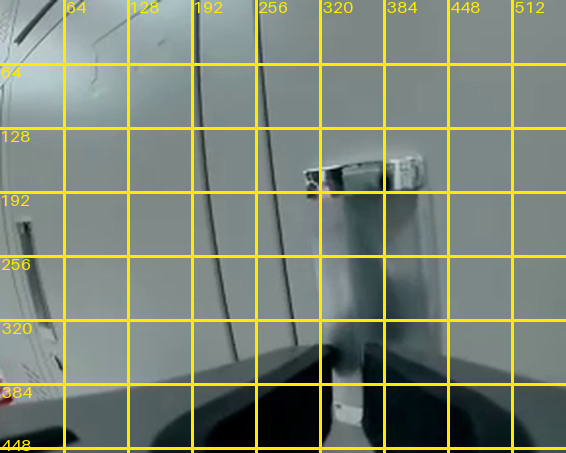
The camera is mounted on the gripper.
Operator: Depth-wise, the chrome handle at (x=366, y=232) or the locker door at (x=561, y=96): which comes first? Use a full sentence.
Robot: Between the chrome handle at (x=366, y=232) and the locker door at (x=561, y=96), the one more in the foreground is the locker door.
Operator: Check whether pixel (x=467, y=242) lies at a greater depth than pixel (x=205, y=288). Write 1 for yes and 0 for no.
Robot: 0
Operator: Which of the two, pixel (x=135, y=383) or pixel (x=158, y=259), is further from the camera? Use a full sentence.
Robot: Measured from the camera, the farther of pixel (x=135, y=383) and pixel (x=158, y=259) is pixel (x=135, y=383).
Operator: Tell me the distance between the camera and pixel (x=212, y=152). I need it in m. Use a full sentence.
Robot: The distance from the camera to pixel (x=212, y=152) comes out to 0.118 m.
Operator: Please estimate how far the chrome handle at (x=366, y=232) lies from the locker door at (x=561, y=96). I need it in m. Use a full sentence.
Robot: In the real scene, the chrome handle at (x=366, y=232) and the locker door at (x=561, y=96) are separated by 0.082 m, point to point.
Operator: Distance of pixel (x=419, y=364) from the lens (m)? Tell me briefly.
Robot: The range from the camera to pixel (x=419, y=364) is 0.081 m.
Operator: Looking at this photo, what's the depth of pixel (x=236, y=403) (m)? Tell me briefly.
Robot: Looking through the camera, pixel (x=236, y=403) is about 0.069 m away.
